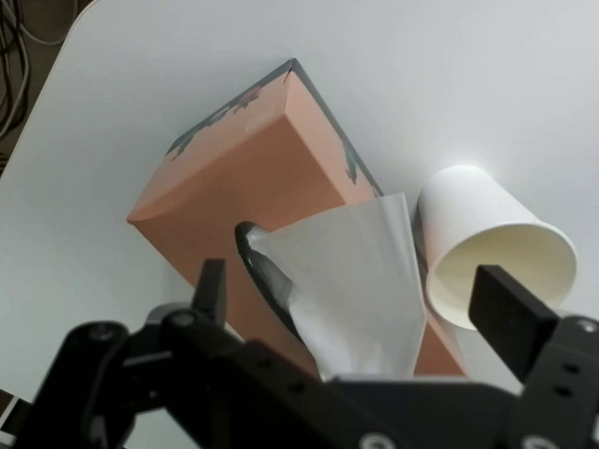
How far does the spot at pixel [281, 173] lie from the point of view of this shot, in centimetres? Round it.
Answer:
about 25 cm
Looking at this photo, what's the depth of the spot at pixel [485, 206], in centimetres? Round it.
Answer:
about 30 cm
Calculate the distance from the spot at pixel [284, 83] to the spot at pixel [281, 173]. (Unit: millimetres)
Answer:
about 65 mm
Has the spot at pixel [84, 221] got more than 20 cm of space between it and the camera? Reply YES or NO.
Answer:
YES
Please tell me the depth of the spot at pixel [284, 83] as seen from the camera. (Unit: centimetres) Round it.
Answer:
about 28 cm
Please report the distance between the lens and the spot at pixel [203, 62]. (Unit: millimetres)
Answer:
about 335 mm
